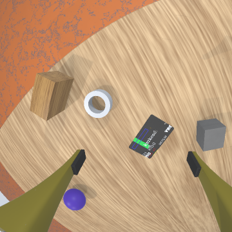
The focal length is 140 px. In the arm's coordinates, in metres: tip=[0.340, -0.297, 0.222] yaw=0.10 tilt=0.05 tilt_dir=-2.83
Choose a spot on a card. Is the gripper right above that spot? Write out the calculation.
Card: pixel (151, 137)
Spot straight below the gripper: (142, 98)
Offset right in the image ≈ 0.019 m
Offset up in the image ≈ -0.076 m
Image right, in the arm's axes = (cos(yaw), sin(yaw)) = (cos(0.10), sin(0.10)) = (0.995, 0.100)
Image up, in the arm's axes = (-sin(yaw), cos(yaw)) = (-0.100, 0.995)
Move = offset right × image right + offset up × image up = 0.019 × (0.995, 0.100) + (-0.076) × (-0.100, 0.995) = (0.027, -0.074) m
Target = tip + move = (0.340, -0.297) + (0.027, -0.074) = (0.367, -0.371) m
Distance to move = √(0.027² + (-0.074)²) = 0.079 m
Lined up (within 0.02 m)? 0.079 ≥ 0.02, so no
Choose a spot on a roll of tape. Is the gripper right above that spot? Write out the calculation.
Roll of tape: pixel (91, 107)
Spot straight below the gripper: (142, 98)
Offset right in the image ≈ -0.093 m
Offset up in the image ≈ -0.017 m
Image right, in the arm's axes = (cos(yaw), sin(yaw)) = (cos(0.10), sin(0.10)) = (0.995, 0.100)
Image up, in the arm's axes = (-sin(yaw), cos(yaw)) = (-0.100, 0.995)
Move = offset right × image right + offset up × image up = -0.093 × (0.995, 0.100) + (-0.017) × (-0.100, 0.995) = (-0.091, -0.026) m
Target = tip + move = (0.340, -0.297) + (-0.091, -0.026) = (0.249, -0.323) m
Distance to move = √((-0.091)² + (-0.026)²) = 0.095 m
Lined up (within 0.02 m)? 0.095 ≥ 0.02, so no
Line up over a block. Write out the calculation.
Block: pixel (210, 134)
Spot straight below the gripper: (142, 98)
Offset right in the image ≈ 0.120 m
Offset up in the image ≈ -0.048 m
Image right, in the arm's axes = (cos(yaw), sin(yaw)) = (cos(0.10), sin(0.10)) = (0.995, 0.100)
Image up, in the arm's axes = (-sin(yaw), cos(yaw)) = (-0.100, 0.995)
Move = offset right × image right + offset up × image up = 0.120 × (0.995, 0.100) + (-0.048) × (-0.100, 0.995) = (0.124, -0.036) m
Target = tip + move = (0.340, -0.297) + (0.124, -0.036) = (0.464, -0.333) m
Distance to move = √(0.124² + (-0.036)²) = 0.129 m
Already lined up (within 0.02 m)? 0.129 ≥ 0.02, so no
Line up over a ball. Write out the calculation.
Ball: pixel (74, 199)
Spot straight below the gripper: (142, 98)
Offset right in the image ≈ -0.167 m
Offset up in the image ≈ -0.255 m
Image right, in the arm's axes = (cos(yaw), sin(yaw)) = (cos(0.10), sin(0.10)) = (0.995, 0.100)
Image up, in the arm's axes = (-sin(yaw), cos(yaw)) = (-0.100, 0.995)
Move = offset right × image right + offset up × image up = -0.167 × (0.995, 0.100) + (-0.255) × (-0.100, 0.995) = (-0.141, -0.270) m
Target = tip + move = (0.340, -0.297) + (-0.141, -0.270) = (0.199, -0.567) m
Distance to move = √((-0.141)² + (-0.270)²) = 0.305 m
Already lined up (within 0.02 m)? 0.305 ≥ 0.02, so no
